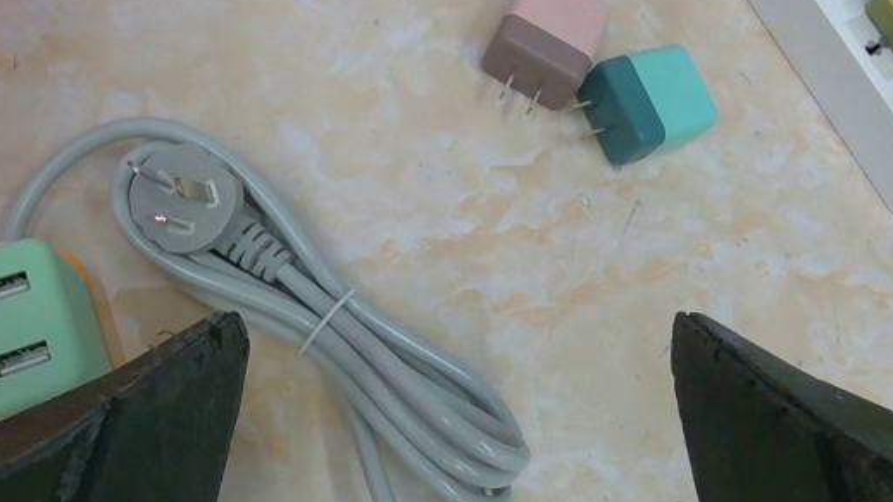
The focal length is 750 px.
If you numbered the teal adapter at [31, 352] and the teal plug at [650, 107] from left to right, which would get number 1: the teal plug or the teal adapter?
The teal adapter.
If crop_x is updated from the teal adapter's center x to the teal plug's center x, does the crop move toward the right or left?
Right.
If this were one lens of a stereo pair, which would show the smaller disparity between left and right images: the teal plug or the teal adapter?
The teal plug.
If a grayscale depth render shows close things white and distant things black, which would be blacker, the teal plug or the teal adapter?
The teal plug.
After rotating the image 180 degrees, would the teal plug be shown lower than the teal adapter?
Yes.
